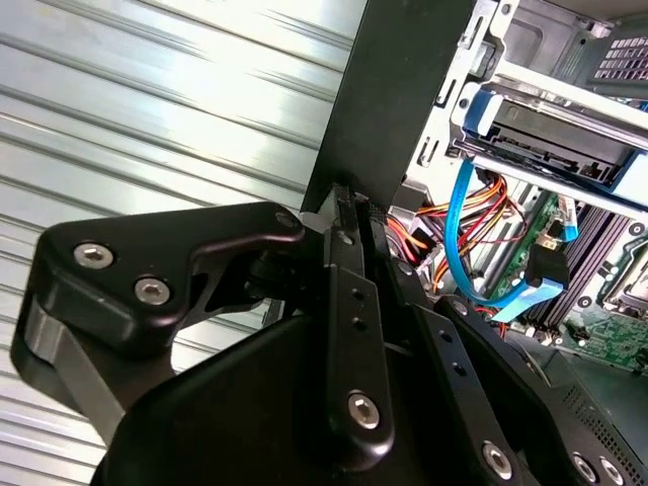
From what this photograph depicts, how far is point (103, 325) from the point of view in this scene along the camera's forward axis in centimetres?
6.6

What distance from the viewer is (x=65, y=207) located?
0.366 meters

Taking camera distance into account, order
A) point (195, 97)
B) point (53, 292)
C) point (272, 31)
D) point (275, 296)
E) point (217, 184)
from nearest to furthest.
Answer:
point (53, 292)
point (275, 296)
point (272, 31)
point (195, 97)
point (217, 184)

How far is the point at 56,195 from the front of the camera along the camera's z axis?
362mm

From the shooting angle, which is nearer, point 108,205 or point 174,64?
point 174,64

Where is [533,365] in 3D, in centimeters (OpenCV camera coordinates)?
(19.8, 11.7, 37.4)

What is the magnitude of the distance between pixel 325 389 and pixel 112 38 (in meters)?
0.345

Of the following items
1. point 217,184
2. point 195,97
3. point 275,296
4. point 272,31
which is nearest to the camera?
point 275,296

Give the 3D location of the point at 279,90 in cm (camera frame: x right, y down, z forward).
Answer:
(-3.4, -12.0, 31.9)

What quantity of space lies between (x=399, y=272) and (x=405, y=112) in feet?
0.224

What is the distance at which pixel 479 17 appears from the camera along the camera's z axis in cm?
14.4

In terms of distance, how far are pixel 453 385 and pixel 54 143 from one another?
38.7 cm

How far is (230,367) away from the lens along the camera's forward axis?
0.069 m

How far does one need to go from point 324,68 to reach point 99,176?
0.218 metres

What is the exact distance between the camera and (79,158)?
0.348 m

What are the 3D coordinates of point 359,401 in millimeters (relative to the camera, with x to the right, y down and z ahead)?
(6, 26, 65)

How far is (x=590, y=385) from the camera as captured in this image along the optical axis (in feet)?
1.162

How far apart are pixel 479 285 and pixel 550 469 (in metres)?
0.302

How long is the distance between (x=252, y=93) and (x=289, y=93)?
2.9 centimetres

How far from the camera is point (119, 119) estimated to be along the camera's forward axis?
0.333 metres

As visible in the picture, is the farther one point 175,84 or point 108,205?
point 108,205

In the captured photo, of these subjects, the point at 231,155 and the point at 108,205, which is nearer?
the point at 231,155

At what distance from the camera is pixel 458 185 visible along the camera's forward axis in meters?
0.233
